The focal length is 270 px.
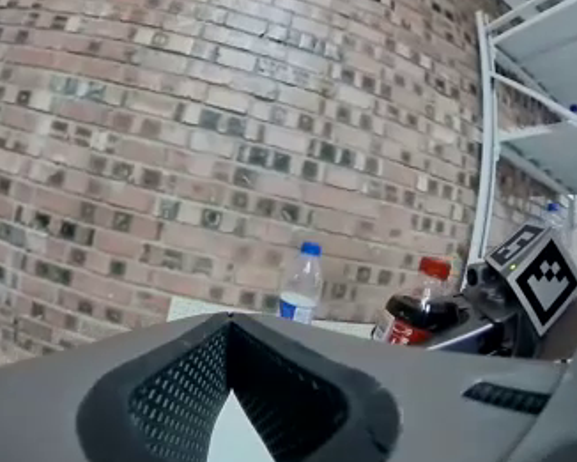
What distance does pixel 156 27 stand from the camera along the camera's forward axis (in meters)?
0.517

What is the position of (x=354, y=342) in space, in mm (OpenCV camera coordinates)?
(22, 37, 90)

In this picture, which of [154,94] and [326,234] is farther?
[326,234]

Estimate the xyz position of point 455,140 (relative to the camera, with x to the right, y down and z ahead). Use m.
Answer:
(0.608, -0.292, 0.873)

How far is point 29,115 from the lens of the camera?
0.444 m

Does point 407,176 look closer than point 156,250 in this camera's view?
No

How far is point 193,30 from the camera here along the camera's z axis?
55.2 centimetres

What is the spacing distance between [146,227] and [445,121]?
1.006 meters

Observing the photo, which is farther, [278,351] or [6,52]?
[6,52]

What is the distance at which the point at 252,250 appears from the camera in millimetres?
687

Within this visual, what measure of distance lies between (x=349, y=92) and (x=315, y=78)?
11.1 cm

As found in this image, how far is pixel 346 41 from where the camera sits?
69.6cm

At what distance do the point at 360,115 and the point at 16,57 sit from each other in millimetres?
1022

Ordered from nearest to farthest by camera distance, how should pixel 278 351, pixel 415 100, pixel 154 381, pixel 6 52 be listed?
pixel 154 381
pixel 278 351
pixel 6 52
pixel 415 100

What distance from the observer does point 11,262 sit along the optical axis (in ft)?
1.603

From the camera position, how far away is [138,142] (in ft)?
1.825

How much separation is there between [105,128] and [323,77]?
612mm

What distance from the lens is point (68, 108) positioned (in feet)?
1.574

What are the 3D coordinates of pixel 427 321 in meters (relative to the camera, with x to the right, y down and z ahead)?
(0.131, 0.088, 0.250)

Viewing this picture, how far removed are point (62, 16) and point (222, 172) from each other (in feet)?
2.164

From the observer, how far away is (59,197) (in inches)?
20.10

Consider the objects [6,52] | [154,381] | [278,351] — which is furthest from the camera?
[6,52]

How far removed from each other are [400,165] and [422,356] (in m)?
0.822
